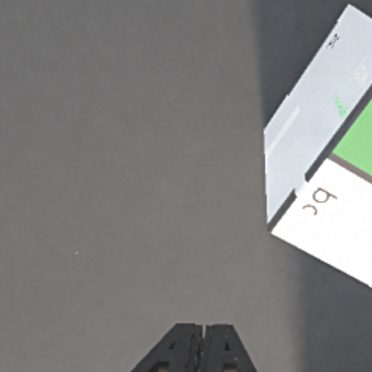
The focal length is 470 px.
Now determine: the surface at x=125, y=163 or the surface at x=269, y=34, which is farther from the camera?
The surface at x=125, y=163.

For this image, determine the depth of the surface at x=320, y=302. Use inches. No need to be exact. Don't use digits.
Ten inches.

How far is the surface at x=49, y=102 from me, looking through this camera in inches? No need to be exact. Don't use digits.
Nine inches.

